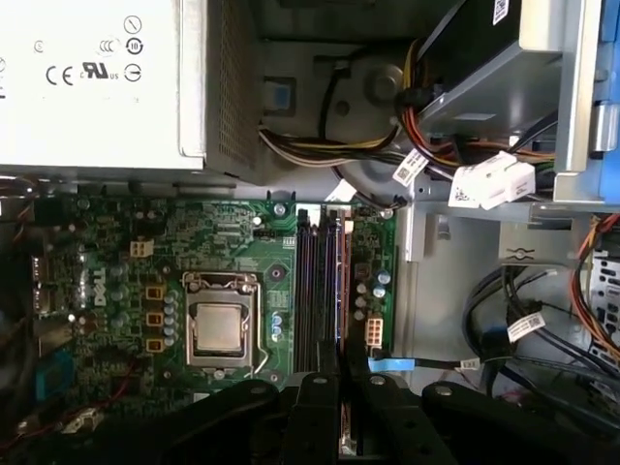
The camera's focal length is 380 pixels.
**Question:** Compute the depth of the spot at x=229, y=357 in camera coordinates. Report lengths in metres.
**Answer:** 0.263 meters.

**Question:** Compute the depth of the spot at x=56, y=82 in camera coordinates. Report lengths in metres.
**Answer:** 0.111 meters.

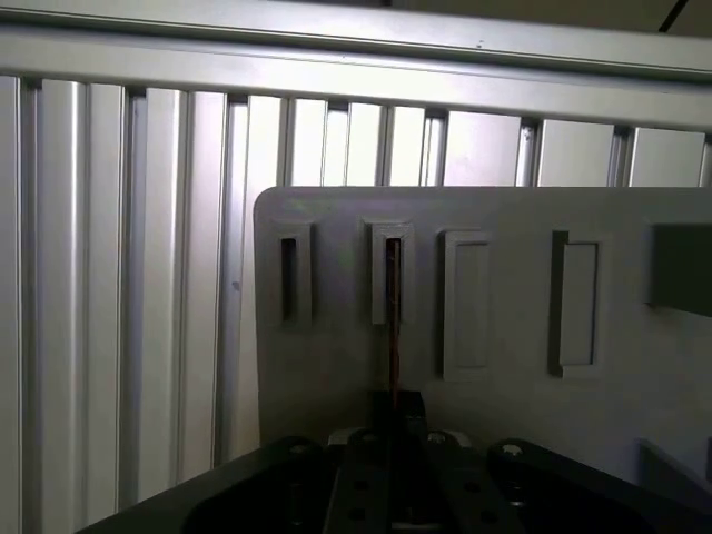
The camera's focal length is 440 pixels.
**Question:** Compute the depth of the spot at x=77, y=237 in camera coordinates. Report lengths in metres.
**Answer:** 0.175 meters.

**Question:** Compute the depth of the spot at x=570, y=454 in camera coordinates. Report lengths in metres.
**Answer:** 0.184 meters.

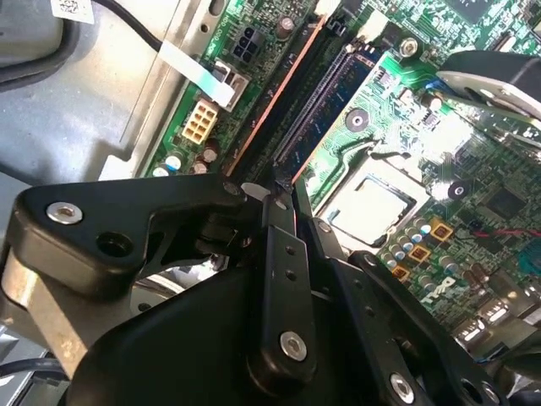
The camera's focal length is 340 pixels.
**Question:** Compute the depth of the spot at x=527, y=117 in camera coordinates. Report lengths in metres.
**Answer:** 0.104 meters.

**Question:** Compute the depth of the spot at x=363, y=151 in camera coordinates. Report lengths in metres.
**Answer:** 0.177 meters.

